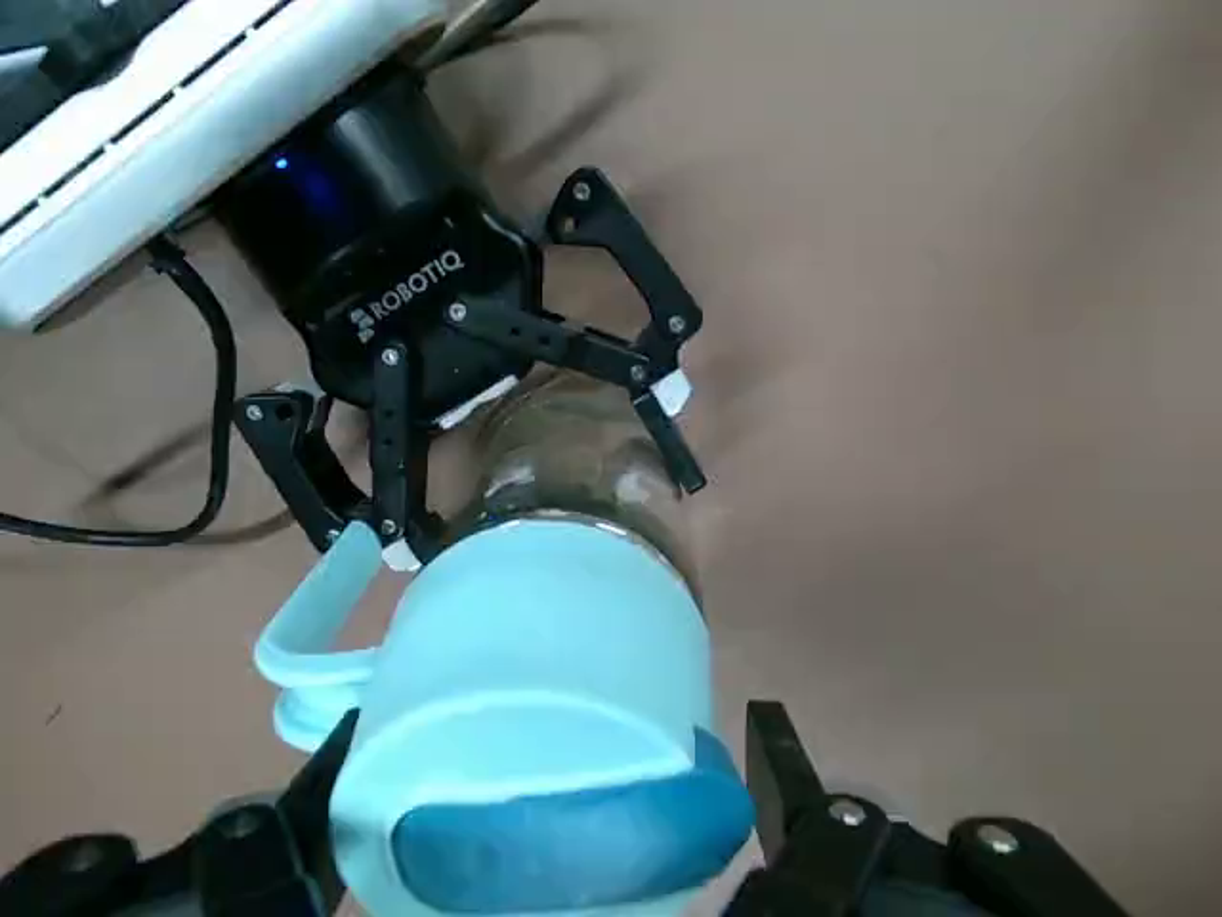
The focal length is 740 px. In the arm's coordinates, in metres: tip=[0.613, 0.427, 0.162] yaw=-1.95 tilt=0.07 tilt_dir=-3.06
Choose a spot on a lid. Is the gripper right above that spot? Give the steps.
Lid: pixel (524, 738)
Going straight down, the gripper lands at: (572, 721)
Offset right in the picture ~ -0.006 m
Offset up in the picture ~ 0.025 m, ignoring height (the point only appears below the landing spot because of the viewpoint)
Picture right, in the arm's axes = (cos(yaw), sin(yaw)) = (cos(-1.95), sin(-1.95)) = (-0.370, -0.929)
Picture up, in the arm's axes = (-sin(yaw), cos(yaw)) = (0.929, -0.370)
Move = offset right * picture right + offset up * picture up = -0.006 * (-0.370, -0.929) + 0.025 * (0.929, -0.370) = (0.025, -0.004) m
Goal = tip + move = (0.613, 0.427) + (0.025, -0.004) = (0.638, 0.423) m
Length of the move = sqrt(0.025**2 + (-0.004)**2) = 0.025 m
Lined up (within 0.02 m)? 0.025 >= 0.02, so no
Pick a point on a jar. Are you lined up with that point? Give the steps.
Jar: pixel (585, 469)
Going straight down, the gripper lands at: (572, 721)
Offset right in the picture ~ 0.002 m
Offset up in the picture ~ 0.045 m
Picture right, in the arm's axes = (cos(yaw), sin(yaw)) = (cos(-1.95), sin(-1.95)) = (-0.370, -0.929)
Picture up, in the arm's axes = (-sin(yaw), cos(yaw)) = (0.929, -0.370)
Move = offset right * picture right + offset up * picture up = 0.002 * (-0.370, -0.929) + 0.045 * (0.929, -0.370) = (0.041, -0.019) m
Goal = tip + move = (0.613, 0.427) + (0.041, -0.019) = (0.654, 0.408) m
Length of the move = sqrt(0.041**2 + (-0.019)**2) = 0.045 m
Lined up (within 0.02 m)? 0.045 >= 0.02, so no
